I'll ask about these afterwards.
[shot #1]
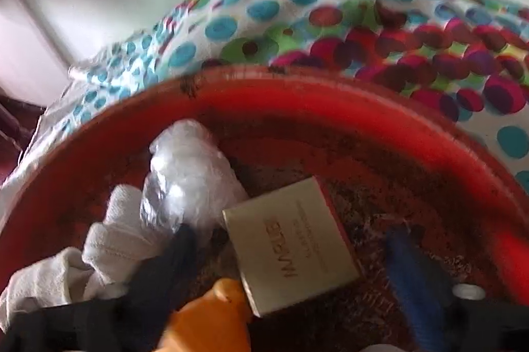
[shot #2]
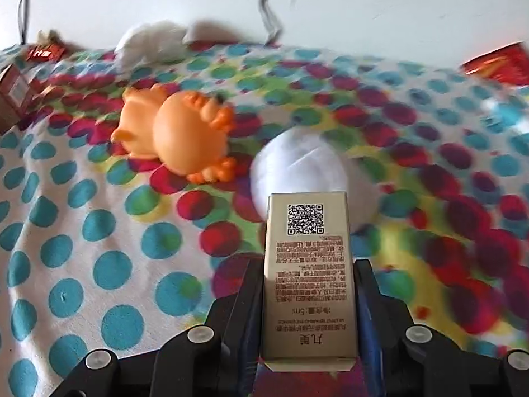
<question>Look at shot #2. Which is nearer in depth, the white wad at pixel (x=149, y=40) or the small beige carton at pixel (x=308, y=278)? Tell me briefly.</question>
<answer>The small beige carton is closest.</answer>
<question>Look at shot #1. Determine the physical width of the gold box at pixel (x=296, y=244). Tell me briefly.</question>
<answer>Around 0.041 meters, I'd say.</answer>
